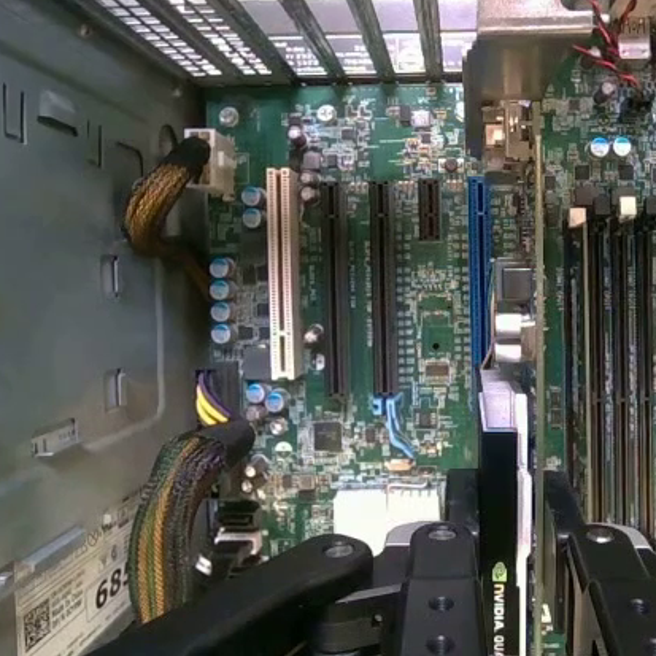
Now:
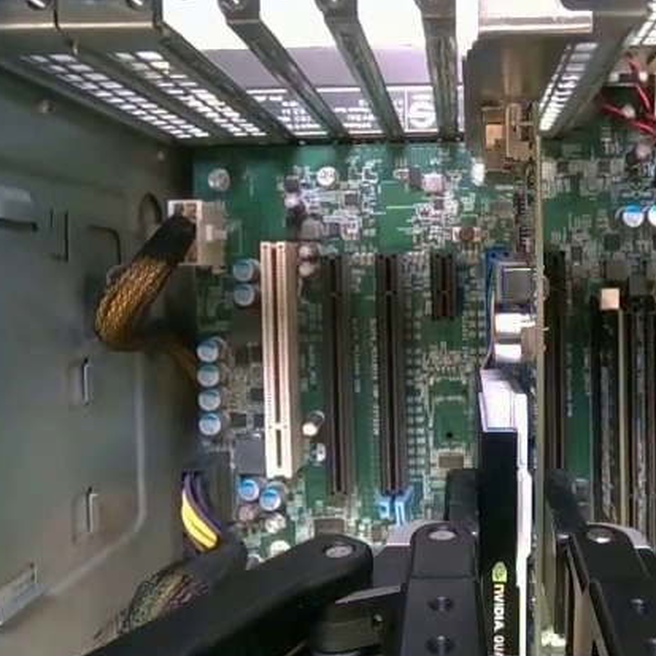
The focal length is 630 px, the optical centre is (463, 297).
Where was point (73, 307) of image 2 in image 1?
[105, 209]
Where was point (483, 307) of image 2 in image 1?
[466, 231]
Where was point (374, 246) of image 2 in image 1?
[368, 176]
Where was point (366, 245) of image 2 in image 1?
[360, 175]
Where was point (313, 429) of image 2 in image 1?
[313, 337]
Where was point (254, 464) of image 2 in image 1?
[260, 371]
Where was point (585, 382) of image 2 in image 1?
[557, 298]
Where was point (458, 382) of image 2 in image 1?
[443, 298]
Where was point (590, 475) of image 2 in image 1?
[562, 383]
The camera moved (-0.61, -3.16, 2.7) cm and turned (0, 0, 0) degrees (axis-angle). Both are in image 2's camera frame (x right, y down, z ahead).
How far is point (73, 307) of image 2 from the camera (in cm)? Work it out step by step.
In image 1: (105, 209)
Lens distortion: small
Without the rotation = (105, 209) rotated by (0, 0, 0) degrees = (105, 209)
Disparity in y = 209 - 307 = -98 px
Pixels from centre = 209 - 297 = -88 px
Depth = (focal length * move down - pixels from centre * move ahead) / disparity = (630 * (-3.16) - (-88) * 2.7) / (-98) = (-1990.8 - (-237.6)) / (-98) = -1753.2 / (-98) = 17.9 cm
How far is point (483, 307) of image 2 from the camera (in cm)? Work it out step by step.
In image 1: (466, 231)
Lens distortion: small
Without the rotation = (466, 231) rotated by (0, 0, 0) degrees = (466, 231)
Disparity in y = 231 - 307 = -76 px
Pixels from centre = 231 - 297 = -66 px
Depth = (focal length * move down - pixels from centre * move ahead) / disparity = (630 * (-3.16) - (-66) * 2.7) / (-76) = (-1990.8 - (-178.2)) / (-76) = -1812.6 / (-76) = 23.8 cm
